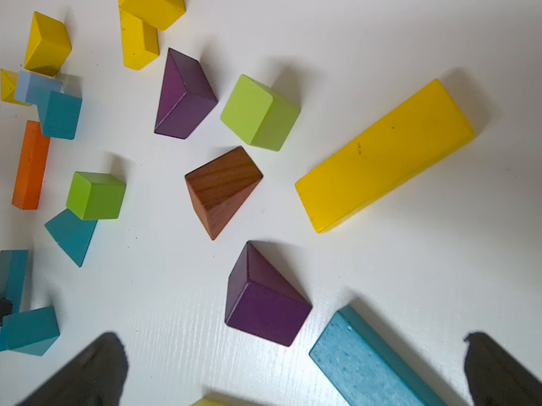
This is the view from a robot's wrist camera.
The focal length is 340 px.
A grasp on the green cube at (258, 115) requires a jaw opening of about 4 cm.
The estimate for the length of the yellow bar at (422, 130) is 9 cm.
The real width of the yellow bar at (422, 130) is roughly 3 cm.
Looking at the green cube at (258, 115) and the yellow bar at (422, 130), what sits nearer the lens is the yellow bar.
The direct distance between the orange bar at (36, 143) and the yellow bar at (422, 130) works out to 38 cm.
